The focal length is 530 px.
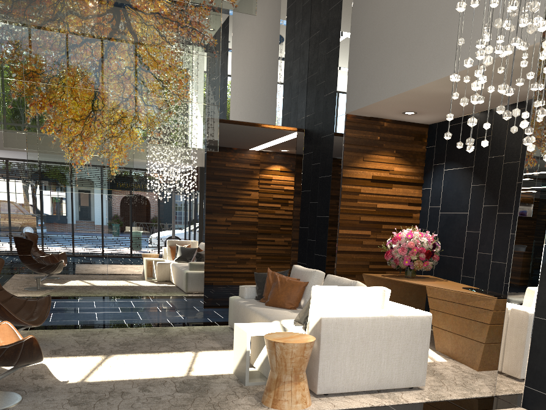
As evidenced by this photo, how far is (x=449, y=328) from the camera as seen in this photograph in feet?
18.3

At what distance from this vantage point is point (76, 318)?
269 inches

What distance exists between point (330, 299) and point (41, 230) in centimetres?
475

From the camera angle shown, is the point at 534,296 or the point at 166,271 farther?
the point at 166,271

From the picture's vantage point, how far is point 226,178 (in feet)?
36.8

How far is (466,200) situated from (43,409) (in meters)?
5.43

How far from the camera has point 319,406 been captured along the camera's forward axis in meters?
3.79

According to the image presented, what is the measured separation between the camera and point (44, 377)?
422cm

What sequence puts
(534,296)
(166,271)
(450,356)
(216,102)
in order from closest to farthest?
(534,296)
(450,356)
(216,102)
(166,271)

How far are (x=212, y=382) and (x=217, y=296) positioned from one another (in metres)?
5.13

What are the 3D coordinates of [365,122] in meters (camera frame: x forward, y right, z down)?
(7.41, 1.24, -1.05)

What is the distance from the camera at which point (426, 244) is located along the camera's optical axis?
6.72 m

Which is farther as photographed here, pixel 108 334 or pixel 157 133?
pixel 157 133

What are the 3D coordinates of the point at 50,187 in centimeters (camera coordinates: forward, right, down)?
(738, -299, -21)

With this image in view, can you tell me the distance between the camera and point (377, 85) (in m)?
6.61

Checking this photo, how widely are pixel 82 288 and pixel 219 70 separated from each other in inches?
137

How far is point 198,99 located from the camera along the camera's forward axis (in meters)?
7.15

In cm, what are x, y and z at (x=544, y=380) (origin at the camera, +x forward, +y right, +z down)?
(379, 207, 131)

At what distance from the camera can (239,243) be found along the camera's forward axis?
444 inches

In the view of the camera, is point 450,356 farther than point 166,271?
No

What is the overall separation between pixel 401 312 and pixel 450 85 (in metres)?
2.59

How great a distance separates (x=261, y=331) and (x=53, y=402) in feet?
5.50

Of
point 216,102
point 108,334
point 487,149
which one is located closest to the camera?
point 108,334
